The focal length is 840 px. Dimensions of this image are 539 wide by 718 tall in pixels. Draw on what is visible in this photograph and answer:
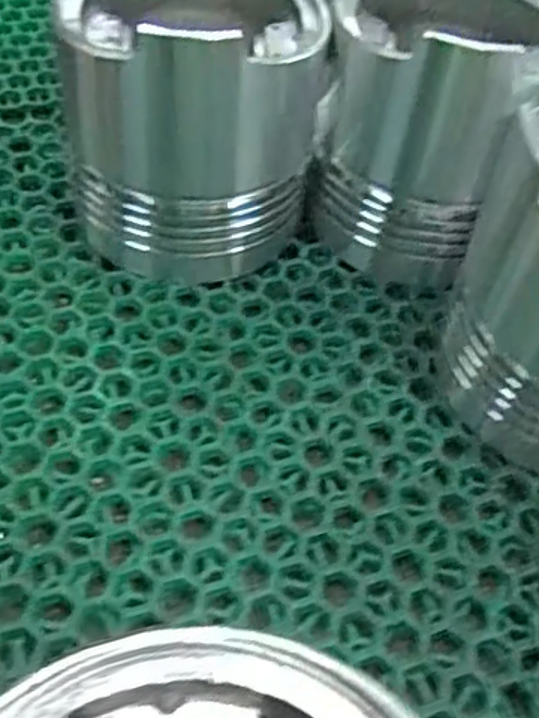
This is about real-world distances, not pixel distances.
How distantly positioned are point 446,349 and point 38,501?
139mm

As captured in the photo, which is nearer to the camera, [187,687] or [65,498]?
[187,687]

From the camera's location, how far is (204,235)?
277mm

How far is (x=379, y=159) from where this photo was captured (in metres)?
0.284

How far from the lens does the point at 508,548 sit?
241 mm

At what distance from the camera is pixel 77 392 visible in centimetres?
26.3

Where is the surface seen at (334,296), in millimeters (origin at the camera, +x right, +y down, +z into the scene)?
(23, -22, 296)

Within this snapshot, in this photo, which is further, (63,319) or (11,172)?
(11,172)

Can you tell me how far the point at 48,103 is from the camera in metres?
0.347

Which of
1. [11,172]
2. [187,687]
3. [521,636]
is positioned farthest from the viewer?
[11,172]

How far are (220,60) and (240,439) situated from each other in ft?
0.364

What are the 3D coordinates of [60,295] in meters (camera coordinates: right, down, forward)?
(-0.071, -0.022, 0.286)

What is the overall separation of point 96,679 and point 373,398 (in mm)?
153

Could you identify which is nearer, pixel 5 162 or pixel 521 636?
pixel 521 636

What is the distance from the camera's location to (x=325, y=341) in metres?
0.284

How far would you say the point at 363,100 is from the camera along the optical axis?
272mm

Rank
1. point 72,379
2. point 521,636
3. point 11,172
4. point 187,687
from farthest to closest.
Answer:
1. point 11,172
2. point 72,379
3. point 521,636
4. point 187,687

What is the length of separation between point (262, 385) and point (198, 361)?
0.89 inches

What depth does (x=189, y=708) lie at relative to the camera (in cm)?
15.1

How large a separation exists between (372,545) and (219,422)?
0.059 m

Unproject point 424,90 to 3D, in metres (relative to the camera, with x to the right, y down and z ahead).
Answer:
(0.049, -0.085, 0.259)

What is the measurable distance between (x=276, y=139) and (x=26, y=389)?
0.363 feet

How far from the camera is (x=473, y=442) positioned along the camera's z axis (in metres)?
0.264
